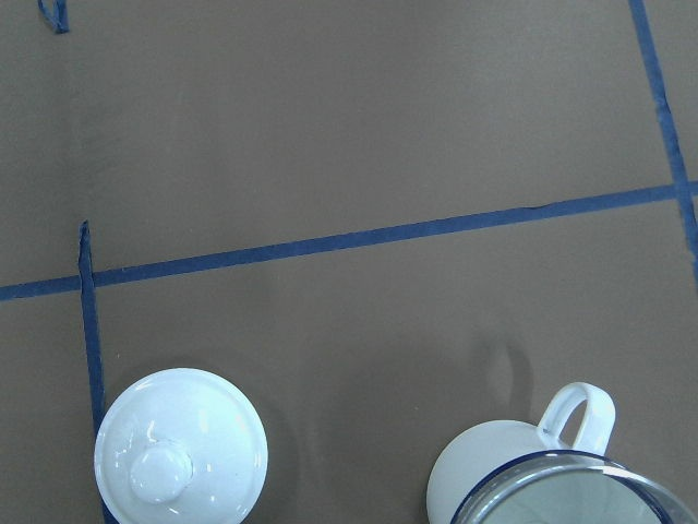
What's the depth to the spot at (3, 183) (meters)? Approximately 0.346 m.
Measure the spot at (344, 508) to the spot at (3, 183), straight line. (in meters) The distance is about 0.315 m.
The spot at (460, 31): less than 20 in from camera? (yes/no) Yes.
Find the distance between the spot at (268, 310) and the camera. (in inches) That's 13.1 in.
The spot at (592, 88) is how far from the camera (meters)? It's about 0.338 m away.
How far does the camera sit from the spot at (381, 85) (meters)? Roughly 0.343 m from the viewpoint.
